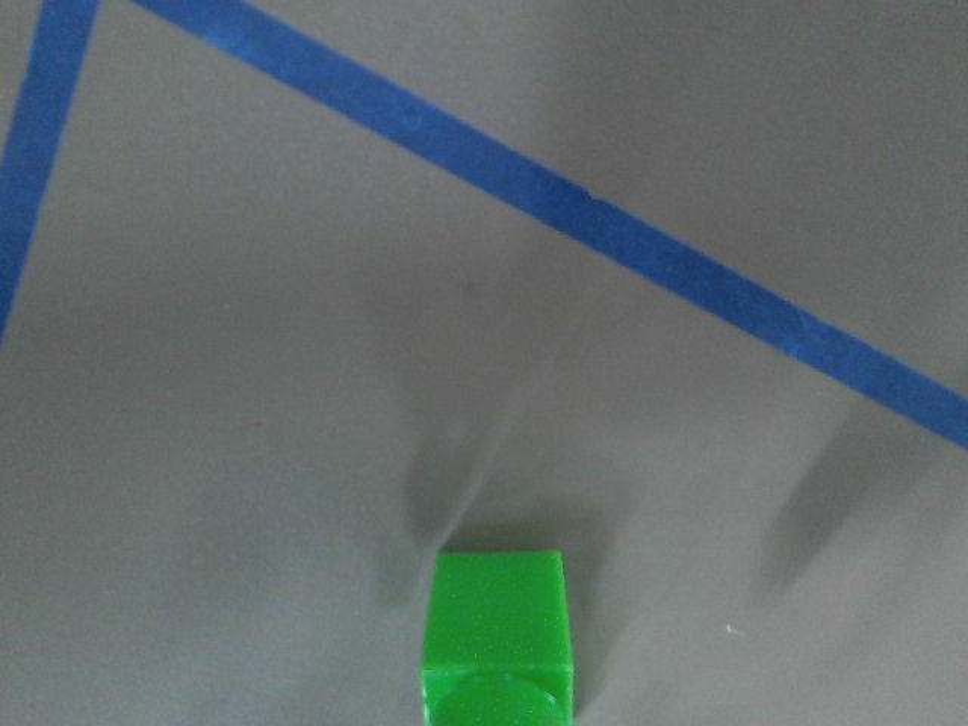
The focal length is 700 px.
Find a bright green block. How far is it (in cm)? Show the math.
Location: (499, 637)
Edges: (424, 638), (570, 638)
Apparent size = 570 - 424 = 146 px
Actual size ≈ 3.1 cm
Depth = focal length · actual size / apparent size = 700 · 3.1 / 146 = 14.9 cm
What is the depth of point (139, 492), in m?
0.169
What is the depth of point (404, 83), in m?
0.134
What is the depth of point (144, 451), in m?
0.165
